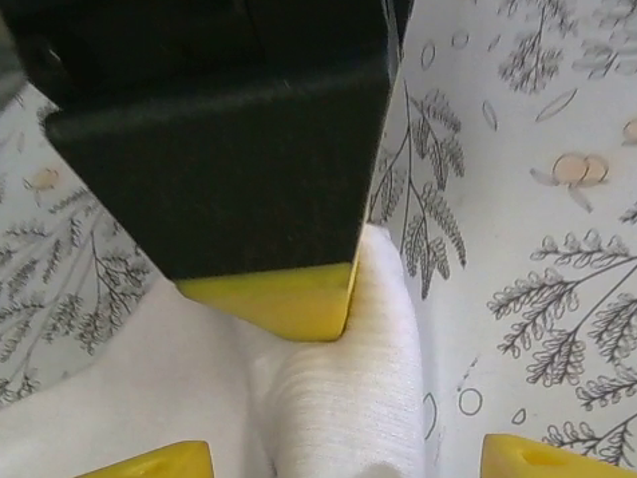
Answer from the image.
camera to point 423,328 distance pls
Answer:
13.7cm
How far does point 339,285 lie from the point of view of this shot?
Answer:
9.5cm
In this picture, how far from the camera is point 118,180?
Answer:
7.9cm
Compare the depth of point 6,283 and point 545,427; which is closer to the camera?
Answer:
Point 545,427
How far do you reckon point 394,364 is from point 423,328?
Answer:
1.9cm
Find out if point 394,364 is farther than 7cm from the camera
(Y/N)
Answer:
Y
